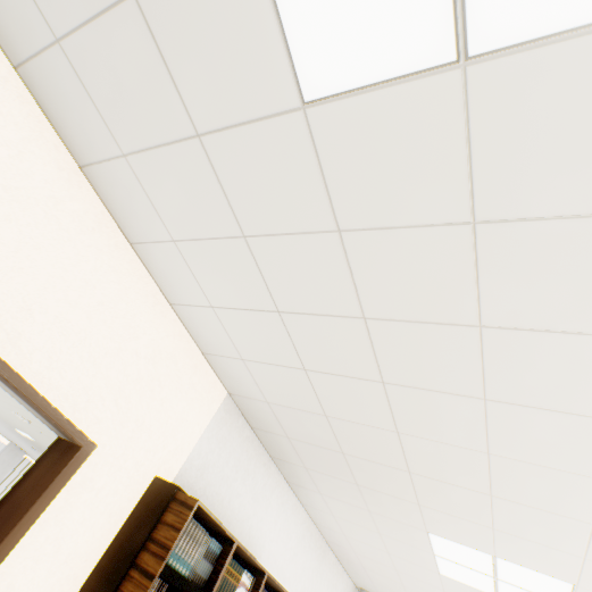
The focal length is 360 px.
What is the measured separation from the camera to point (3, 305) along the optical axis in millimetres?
1670

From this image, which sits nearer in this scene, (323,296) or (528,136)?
(528,136)

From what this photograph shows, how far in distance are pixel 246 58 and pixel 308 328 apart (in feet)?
4.37

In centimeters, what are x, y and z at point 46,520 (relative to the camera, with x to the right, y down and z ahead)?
(-128, 114, 191)

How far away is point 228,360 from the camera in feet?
8.83

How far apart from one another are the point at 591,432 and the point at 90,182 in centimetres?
277

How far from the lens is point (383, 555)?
13.9ft

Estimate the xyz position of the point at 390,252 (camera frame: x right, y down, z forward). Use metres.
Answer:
(0.38, -0.18, 1.48)

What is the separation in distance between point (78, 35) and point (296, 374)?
207cm

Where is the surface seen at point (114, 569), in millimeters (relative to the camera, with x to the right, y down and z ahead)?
(-1011, 1508, 2099)

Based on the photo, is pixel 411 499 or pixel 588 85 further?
pixel 411 499

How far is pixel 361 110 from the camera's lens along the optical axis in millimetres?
1145

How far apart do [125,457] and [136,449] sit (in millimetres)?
81

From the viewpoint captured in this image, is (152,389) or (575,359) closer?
(575,359)

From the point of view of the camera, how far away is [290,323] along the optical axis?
6.81ft

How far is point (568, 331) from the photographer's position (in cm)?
140

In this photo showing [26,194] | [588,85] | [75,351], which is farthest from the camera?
[75,351]

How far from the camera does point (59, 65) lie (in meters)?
1.50

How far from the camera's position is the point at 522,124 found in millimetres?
1004

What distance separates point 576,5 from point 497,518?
9.48ft

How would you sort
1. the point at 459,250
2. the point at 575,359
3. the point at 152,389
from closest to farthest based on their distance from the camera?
the point at 459,250
the point at 575,359
the point at 152,389

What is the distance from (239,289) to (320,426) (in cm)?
134

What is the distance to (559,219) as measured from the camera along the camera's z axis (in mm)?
1139
